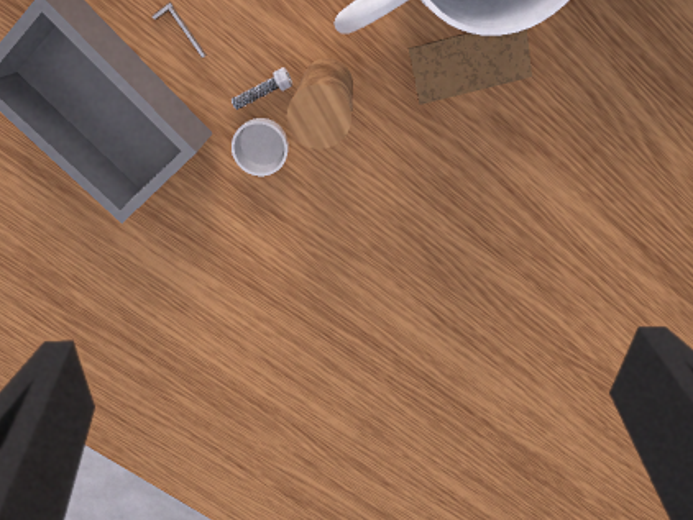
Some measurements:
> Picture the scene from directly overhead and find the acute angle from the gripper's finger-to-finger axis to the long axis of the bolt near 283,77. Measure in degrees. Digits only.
26
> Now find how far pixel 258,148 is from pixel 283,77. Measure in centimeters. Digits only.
5.1
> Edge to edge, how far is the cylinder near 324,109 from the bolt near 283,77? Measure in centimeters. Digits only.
0.5
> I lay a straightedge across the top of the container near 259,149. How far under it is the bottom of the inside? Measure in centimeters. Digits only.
1.4
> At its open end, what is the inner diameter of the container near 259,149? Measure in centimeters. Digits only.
3.2
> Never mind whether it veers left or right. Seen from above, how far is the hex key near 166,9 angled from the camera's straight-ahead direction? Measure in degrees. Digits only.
34
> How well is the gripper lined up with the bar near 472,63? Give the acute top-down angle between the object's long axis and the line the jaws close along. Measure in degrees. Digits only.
15
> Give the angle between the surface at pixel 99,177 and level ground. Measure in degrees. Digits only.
89
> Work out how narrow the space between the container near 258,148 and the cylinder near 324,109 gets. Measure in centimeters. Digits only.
2.2
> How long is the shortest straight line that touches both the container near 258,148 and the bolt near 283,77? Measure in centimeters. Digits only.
0.9
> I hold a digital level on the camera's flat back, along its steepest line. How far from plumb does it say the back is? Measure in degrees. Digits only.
64
